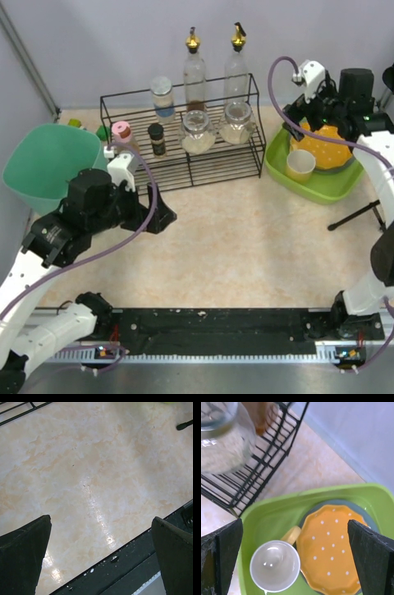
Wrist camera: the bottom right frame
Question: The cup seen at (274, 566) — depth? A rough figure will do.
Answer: It's roughly 12 inches from the lens.

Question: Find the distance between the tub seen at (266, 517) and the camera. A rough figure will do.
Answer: The depth is 15 inches.

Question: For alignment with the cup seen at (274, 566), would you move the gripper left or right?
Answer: Left, judging by the image.

